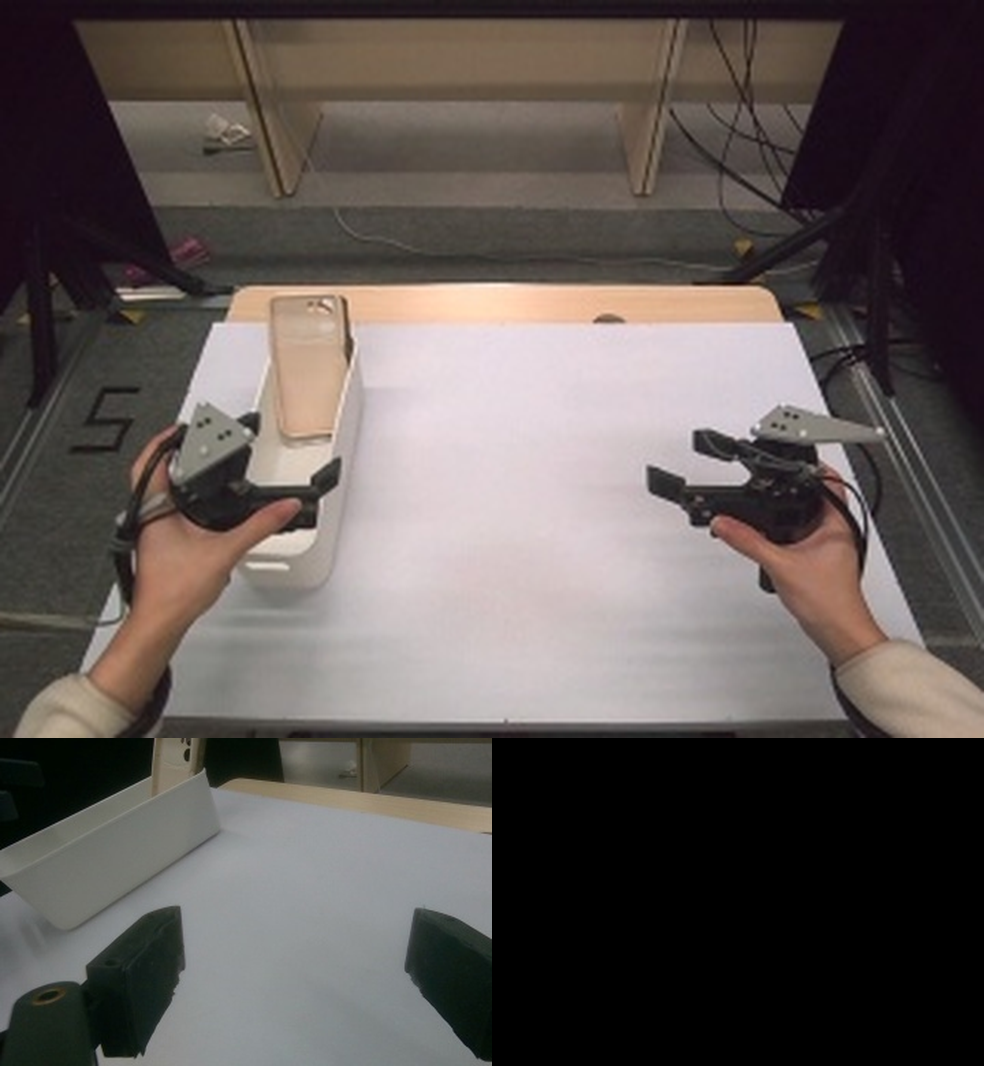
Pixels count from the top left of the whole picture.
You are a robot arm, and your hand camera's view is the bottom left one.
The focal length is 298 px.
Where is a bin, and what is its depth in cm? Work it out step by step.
Pixel: (115, 854)
Opposite edges: (21, 897), (212, 801)
Apparent span = √((212 − 21)² + (897 − 801)²) = 214 px
Actual span ≈ 25.6 cm
Distance from the camera = focal length × actual span / apparent span = 298 × 25.6 / 214 = 35.6 cm
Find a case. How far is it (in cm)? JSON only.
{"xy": [177, 759], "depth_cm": 42.9}
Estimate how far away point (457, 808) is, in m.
0.409
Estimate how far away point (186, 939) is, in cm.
30.7
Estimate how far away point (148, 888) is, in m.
0.394
